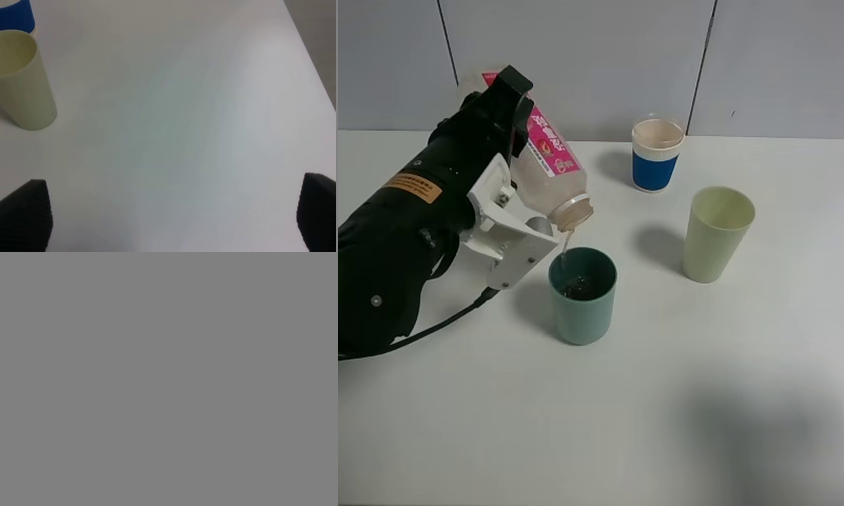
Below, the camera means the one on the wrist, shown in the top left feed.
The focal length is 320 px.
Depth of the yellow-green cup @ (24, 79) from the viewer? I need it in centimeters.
32.1 cm

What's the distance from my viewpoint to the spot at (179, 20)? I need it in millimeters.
550 mm

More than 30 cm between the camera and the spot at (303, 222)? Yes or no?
no

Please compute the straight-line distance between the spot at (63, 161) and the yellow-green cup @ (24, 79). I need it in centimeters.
10.5 cm

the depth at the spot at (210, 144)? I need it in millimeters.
394 mm

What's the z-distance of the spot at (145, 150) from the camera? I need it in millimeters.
385 mm

